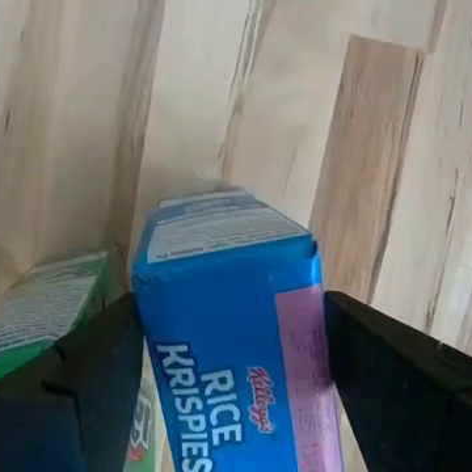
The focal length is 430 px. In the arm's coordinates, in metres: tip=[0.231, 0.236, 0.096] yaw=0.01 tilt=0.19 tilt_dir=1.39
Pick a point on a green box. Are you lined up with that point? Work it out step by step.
Green box: pixel (22, 327)
Going straight down, the gripper lands at: (242, 307)
Error right in the picture ≈ -0.058 m
Error up in the picture ≈ -0.006 m
Picture right, in the arm's axes = (cos(yaw), sin(yaw)) = (cos(0.01), sin(0.01)) = (1.000, 0.010)
Picture up, in the arm's axes = (-sin(yaw), cos(yaw)) = (-0.010, 1.000)
Move = error right × picture right + error up × picture up = -0.058 × (1.000, 0.010) + (-0.006) × (-0.010, 1.000) = (-0.058, -0.007) m
Target = tip + move = (0.231, 0.236) + (-0.058, -0.007) = (0.173, 0.229) m
Distance to move = √((-0.058)² + (-0.007)²) = 0.058 m
Lined up (within 0.02 m)? 0.058 ≥ 0.02, so no
